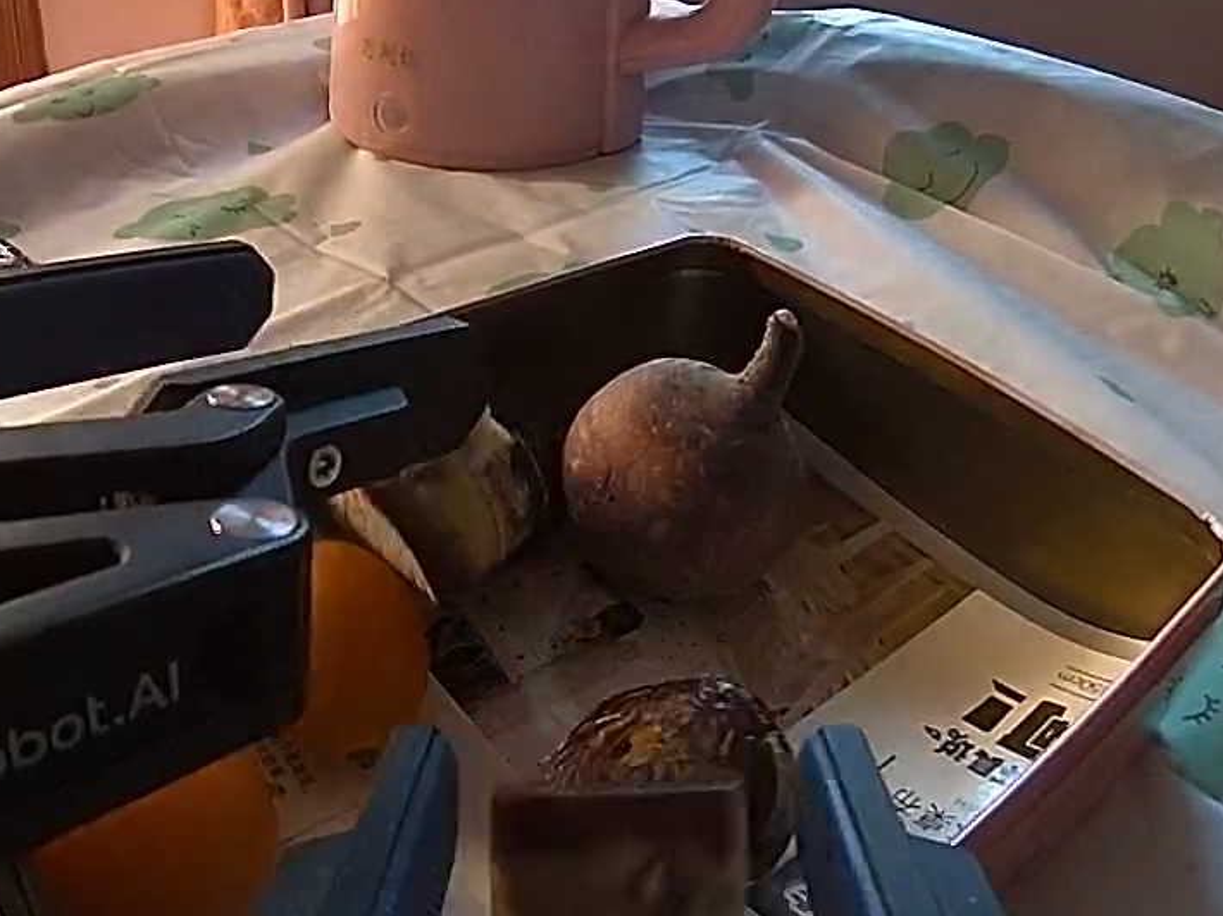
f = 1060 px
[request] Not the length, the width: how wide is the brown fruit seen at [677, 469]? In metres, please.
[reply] Around 0.044 metres across.
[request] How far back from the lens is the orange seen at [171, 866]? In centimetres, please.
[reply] It's 13.2 centimetres away.
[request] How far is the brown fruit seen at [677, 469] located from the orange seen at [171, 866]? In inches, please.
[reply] Looks like 4.3 inches.
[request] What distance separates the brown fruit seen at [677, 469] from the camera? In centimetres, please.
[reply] That's 18.9 centimetres.
